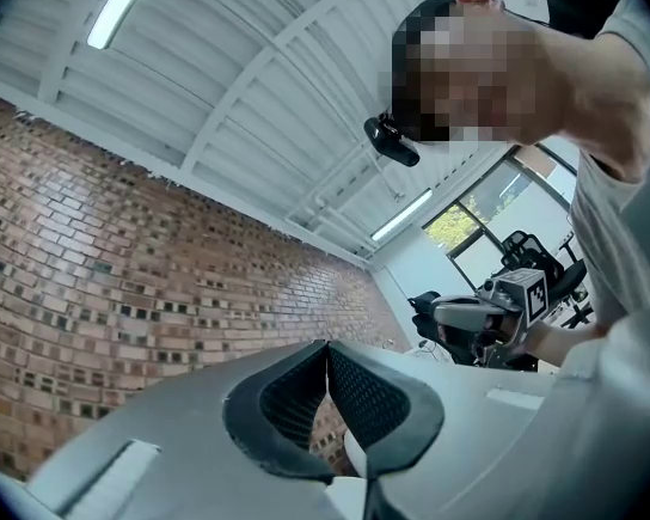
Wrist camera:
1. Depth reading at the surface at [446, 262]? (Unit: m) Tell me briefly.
About 2.67 metres from the camera.
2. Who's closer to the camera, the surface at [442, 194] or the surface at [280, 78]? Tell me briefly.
The surface at [280, 78] is closer to the camera.
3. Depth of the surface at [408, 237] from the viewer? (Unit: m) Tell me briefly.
Roughly 3.17 metres from the viewpoint.
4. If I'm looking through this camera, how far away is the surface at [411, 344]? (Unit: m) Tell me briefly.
Estimated at 2.68 metres.
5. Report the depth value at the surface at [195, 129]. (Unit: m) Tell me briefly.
Maybe 1.14 metres.
